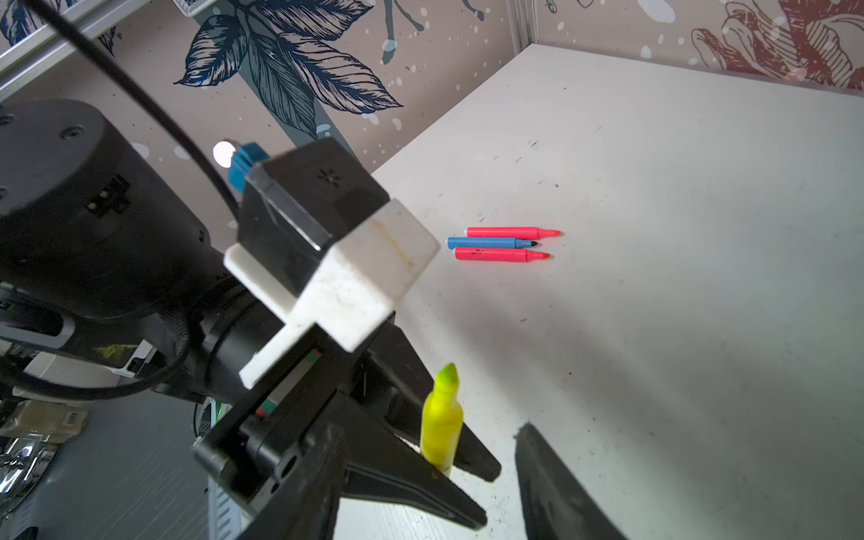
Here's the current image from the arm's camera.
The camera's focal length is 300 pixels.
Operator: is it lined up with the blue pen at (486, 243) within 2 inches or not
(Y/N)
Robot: N.
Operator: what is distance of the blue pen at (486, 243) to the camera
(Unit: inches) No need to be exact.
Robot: 16 inches.
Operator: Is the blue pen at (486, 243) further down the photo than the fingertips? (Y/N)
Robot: N.
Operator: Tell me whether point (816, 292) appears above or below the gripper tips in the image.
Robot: Above.
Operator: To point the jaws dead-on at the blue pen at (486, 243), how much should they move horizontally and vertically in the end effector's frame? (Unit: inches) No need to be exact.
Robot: Right by 3 inches, down by 3 inches.
